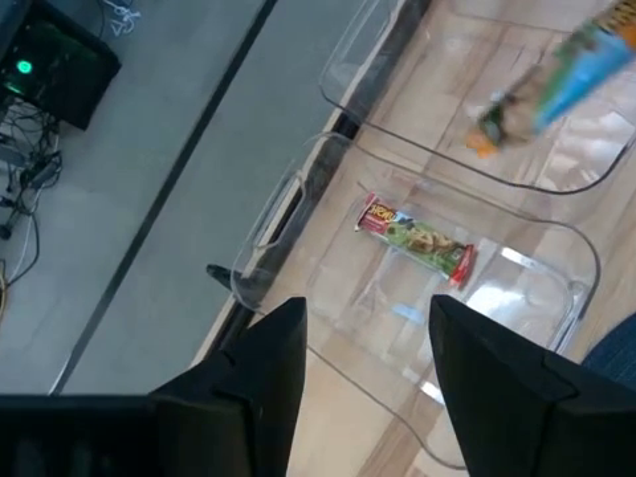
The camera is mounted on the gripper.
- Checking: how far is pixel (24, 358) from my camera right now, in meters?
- Pixel (24, 358) sits about 2.272 m away.
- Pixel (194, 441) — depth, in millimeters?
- Looks like 42 mm.
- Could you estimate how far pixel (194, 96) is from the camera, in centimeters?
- It's about 213.8 cm away.
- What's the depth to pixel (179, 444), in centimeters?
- Approximately 3.9 cm.
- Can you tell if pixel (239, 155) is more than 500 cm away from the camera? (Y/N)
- N
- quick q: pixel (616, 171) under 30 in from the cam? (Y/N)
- Y
